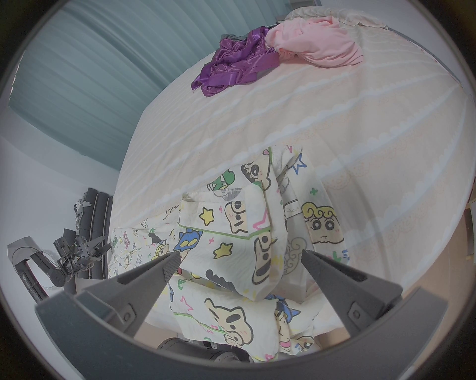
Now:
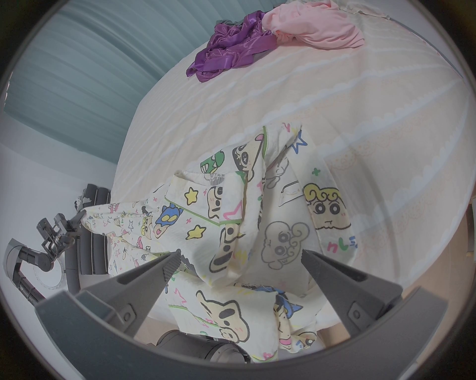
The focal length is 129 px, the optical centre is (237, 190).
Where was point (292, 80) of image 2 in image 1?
[294, 100]
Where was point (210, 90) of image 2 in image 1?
[215, 105]
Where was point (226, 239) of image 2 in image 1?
moved
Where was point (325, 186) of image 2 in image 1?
[322, 205]
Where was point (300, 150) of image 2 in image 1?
[299, 171]
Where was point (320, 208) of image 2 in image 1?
[316, 224]
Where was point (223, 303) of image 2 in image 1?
[230, 309]
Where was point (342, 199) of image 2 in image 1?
[336, 217]
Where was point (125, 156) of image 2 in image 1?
[128, 164]
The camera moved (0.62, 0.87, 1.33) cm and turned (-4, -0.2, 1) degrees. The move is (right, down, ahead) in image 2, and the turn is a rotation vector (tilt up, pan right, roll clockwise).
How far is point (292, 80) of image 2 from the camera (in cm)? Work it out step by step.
Match in image 1: (294, 100)
Lens distortion: too large to triangulate
Depth by eye ≈ 15.0 cm
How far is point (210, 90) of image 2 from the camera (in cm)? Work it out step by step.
Match in image 1: (215, 105)
Lens distortion: too large to triangulate
Depth by eye ≈ 24.7 cm
